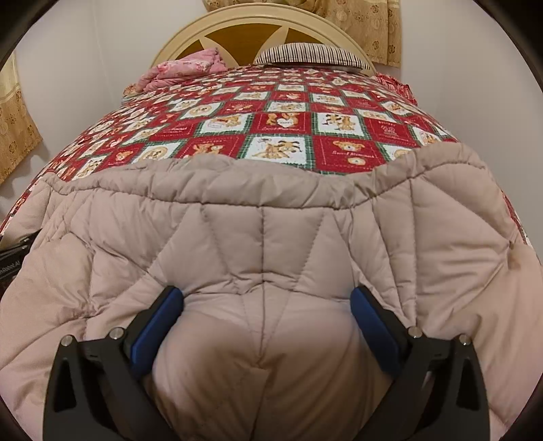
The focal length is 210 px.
- point x=213, y=337 range from camera: 8.0 cm
- point x=228, y=126 camera distance: 30.3 cm
- distance from camera to point x=247, y=232: 11.2 cm
- point x=178, y=320 depth from viewpoint: 8.8 cm
- point x=175, y=127 camera range: 33.4 cm
